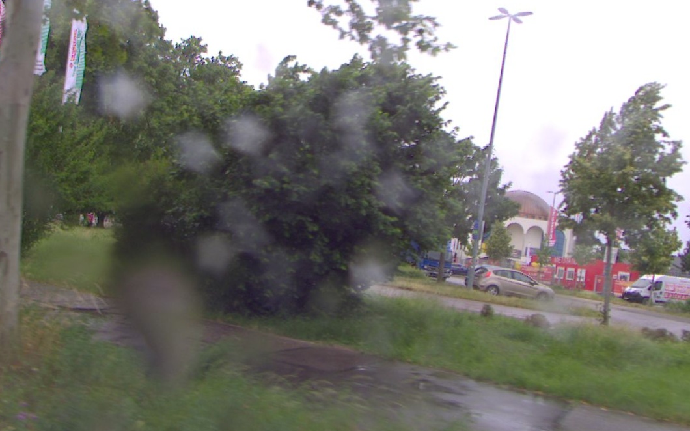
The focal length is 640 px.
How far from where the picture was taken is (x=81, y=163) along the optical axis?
1615 centimetres

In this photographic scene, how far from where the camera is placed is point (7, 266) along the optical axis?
4816 millimetres

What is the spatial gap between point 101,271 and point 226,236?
597 cm

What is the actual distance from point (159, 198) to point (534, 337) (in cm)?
836

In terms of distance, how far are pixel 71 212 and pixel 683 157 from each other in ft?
53.2

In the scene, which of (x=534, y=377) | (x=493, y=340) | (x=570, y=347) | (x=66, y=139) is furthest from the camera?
(x=66, y=139)

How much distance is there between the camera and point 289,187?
987cm

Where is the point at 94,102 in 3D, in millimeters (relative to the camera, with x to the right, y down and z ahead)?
(-19174, -8323, 48218)

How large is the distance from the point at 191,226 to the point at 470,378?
566 cm

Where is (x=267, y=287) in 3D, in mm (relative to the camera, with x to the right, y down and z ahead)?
(-1405, 1244, 11404)

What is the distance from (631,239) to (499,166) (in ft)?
57.5

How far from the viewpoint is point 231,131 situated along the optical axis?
11525 millimetres

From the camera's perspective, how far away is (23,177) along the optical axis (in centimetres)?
492

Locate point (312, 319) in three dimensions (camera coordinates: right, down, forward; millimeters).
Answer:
(-642, 1911, 12169)

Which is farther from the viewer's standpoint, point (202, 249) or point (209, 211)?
point (202, 249)

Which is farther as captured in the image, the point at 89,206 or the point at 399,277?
the point at 89,206

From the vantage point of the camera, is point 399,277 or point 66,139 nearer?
point 399,277

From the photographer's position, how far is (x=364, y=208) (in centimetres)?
1075

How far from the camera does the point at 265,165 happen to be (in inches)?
406

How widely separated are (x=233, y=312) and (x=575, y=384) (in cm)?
600

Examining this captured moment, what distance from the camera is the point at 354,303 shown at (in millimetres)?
12526

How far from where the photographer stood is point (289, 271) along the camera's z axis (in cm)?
1093

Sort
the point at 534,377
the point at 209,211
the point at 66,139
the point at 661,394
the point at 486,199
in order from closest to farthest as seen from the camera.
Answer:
1. the point at 661,394
2. the point at 534,377
3. the point at 209,211
4. the point at 66,139
5. the point at 486,199
